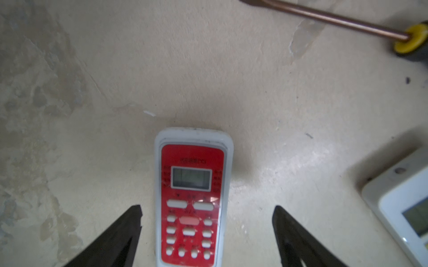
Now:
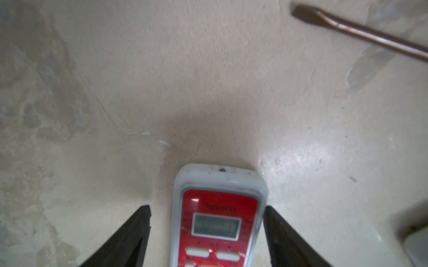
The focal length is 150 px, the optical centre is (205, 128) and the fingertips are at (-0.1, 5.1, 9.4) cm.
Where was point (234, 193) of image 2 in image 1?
[203, 146]
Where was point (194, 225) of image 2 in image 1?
[173, 179]
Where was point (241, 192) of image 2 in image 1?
[209, 144]
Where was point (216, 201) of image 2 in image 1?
[189, 154]
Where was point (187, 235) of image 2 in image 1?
[167, 188]
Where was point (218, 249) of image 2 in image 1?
[194, 200]
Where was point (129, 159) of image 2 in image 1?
[119, 129]
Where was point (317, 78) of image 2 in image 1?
[266, 49]
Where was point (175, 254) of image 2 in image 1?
[159, 208]
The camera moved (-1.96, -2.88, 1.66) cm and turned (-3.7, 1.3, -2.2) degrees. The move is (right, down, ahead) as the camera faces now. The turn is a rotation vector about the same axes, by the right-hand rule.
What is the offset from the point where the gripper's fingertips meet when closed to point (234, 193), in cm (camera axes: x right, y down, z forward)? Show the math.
Match in image 1: (203, 146)
Lens distortion: small
Without the rotation = (203, 146) rotated by (3.7, -1.3, 2.2) degrees = (199, 136)
Disparity in y = 136 − 193 = -57 px
Pixels from centre = 136 − 128 = 8 px
Depth = (focal length × move down − pixels from centre × move ahead) / disparity = (150 × (-2.88) − 8 × 1.66) / (-57) = (-432 − 13.28) / (-57) = -445.28 / (-57) = 7.8 cm
Right of the camera ≈ 1.5 cm
Down from the camera ≈ 3.2 cm
From the fingertips = (right, down, depth) − fingertips = (1.5, 3.2, 7.8) − (-0.1, 5.1, 9.4) = (1.6, -1.9, -1.6) cm
Would closing now pinch that exact spot? no
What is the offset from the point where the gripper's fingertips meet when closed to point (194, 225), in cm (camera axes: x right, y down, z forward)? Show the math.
Match in image 1: (173, 179)
Lens distortion: small
Without the rotation = (173, 179) rotated by (3.7, -1.3, 2.2) degrees = (168, 167)
Disparity in y = 167 − 225 = -58 px
Pixels from centre = 167 − 128 = 39 px
Depth = (focal length × move down − pixels from centre × move ahead) / disparity = (150 × (-2.88) − 39 × 1.66) / (-58) = (-432 − 64.74) / (-58) = -496.74 / (-58) = 8.6 cm
Right of the camera ≈ -0.6 cm
Down from the camera ≈ 5.2 cm
From the fingertips = (right, down, depth) − fingertips = (-0.6, 5.2, 8.6) − (-0.1, 5.1, 9.4) = (-0.5, 0.1, -0.8) cm
Would closing now pinch that exact spot? yes
